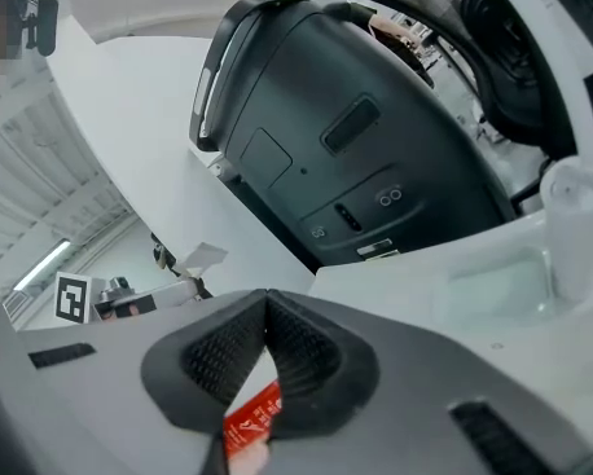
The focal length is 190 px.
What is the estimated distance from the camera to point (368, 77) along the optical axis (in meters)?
0.259

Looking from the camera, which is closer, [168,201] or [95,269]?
[168,201]

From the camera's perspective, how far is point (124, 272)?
10.027 ft

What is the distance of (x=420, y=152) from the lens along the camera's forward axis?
0.995ft

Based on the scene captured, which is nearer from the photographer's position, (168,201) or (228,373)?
(228,373)

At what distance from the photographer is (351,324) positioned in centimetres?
7.8

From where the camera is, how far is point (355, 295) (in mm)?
349

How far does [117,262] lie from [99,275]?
46.5 cm

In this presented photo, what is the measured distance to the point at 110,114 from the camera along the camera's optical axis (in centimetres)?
36.6

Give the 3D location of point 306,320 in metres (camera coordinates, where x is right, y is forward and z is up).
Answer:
(0.005, 0.083, -0.035)

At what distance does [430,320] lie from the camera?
21.7cm

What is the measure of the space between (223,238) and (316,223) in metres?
0.257

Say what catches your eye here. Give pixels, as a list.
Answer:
- red-labelled slip [251,419]

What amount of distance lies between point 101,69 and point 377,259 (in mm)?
1085

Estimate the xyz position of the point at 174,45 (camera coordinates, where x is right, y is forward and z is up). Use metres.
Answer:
(-1.289, 1.221, 2.049)

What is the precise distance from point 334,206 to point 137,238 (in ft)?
14.310

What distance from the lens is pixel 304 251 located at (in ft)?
2.158

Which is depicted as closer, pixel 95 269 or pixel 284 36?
pixel 284 36
